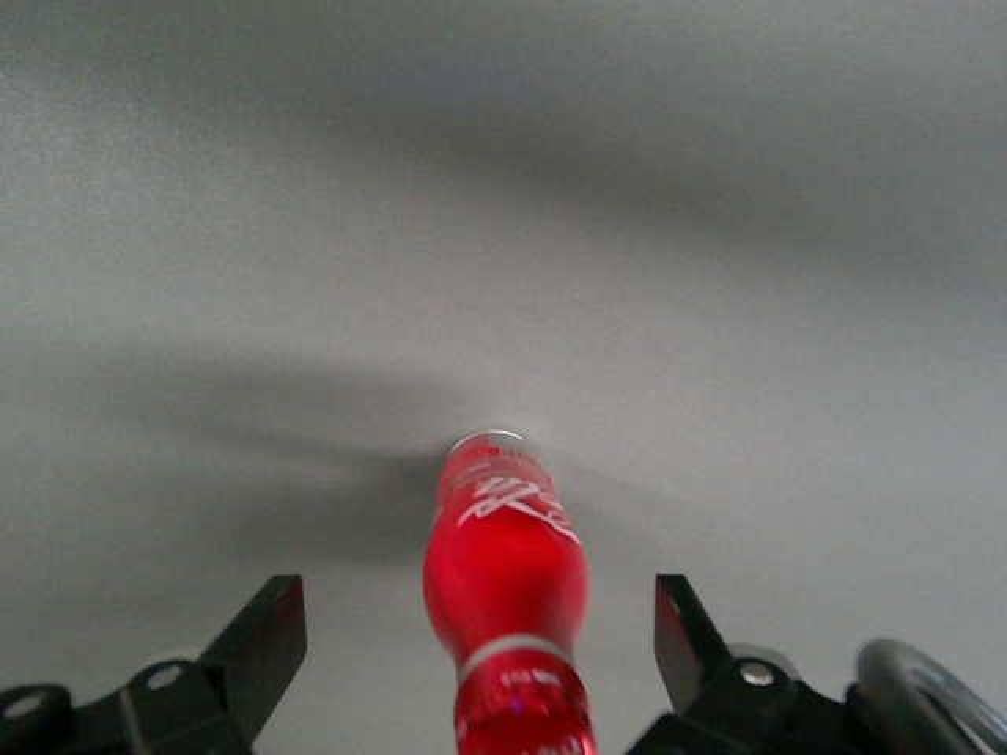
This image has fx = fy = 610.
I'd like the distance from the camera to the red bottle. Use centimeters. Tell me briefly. Estimated at 14.8 cm.
